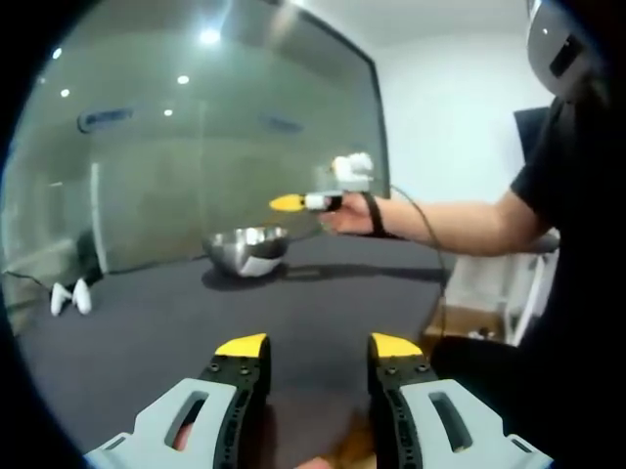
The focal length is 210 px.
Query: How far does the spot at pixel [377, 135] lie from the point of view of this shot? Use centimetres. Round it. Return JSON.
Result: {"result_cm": 150}
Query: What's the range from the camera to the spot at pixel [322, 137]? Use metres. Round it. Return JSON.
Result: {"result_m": 1.09}
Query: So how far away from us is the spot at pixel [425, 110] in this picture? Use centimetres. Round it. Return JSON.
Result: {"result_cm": 127}
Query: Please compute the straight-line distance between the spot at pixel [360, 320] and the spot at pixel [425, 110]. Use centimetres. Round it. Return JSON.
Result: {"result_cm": 171}
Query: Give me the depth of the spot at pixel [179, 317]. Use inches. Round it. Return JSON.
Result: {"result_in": 10}
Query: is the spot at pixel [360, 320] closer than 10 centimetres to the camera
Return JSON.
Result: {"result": false}
